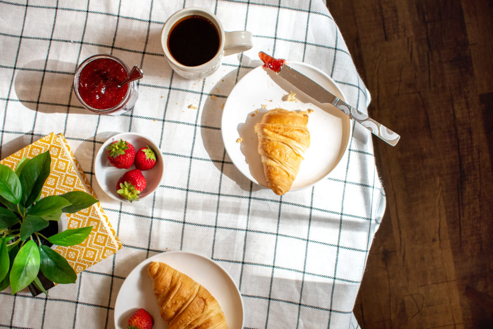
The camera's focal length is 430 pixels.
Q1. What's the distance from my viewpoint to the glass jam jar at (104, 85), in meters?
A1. The glass jam jar at (104, 85) sits about 0.590m away.

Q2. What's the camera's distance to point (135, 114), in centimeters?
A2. Depth: 64.7cm.

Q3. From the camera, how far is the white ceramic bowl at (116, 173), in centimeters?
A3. 63.0cm from the camera.

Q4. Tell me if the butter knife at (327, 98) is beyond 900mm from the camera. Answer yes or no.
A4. No.

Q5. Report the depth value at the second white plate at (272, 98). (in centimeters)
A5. About 64.7cm from the camera.

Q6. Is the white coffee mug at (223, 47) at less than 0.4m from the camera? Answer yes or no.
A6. No.

